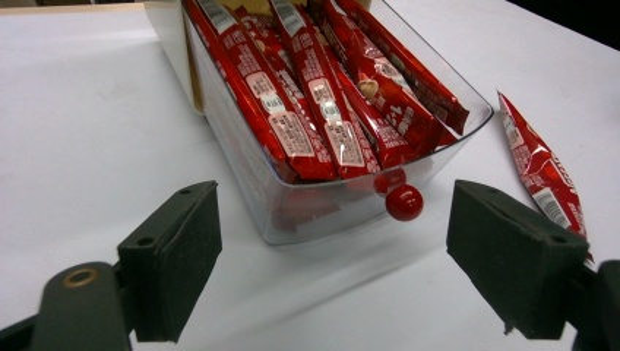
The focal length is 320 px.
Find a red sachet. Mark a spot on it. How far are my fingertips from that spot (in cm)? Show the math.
Where the fingertips would meet: at (338, 193), depth ≈ 11.2 cm
Red sachet: at (347, 142), depth ≈ 14.5 cm
Ahead = object depth - fingertip depth = 14.5 - 11.2 = 3.3 cm
Right of the fingertips ≈ 0.7 cm
Down from the fingertips ≈ -2.1 cm
Total distance = sqrt(ahead^2 + right^2 + down^2) = sqrt(3.3^2 + 0.7^2 + (-2.1)^2) = 4.0 cm
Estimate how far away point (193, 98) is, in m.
0.190
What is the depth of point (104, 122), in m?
0.211
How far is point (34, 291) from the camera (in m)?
0.133
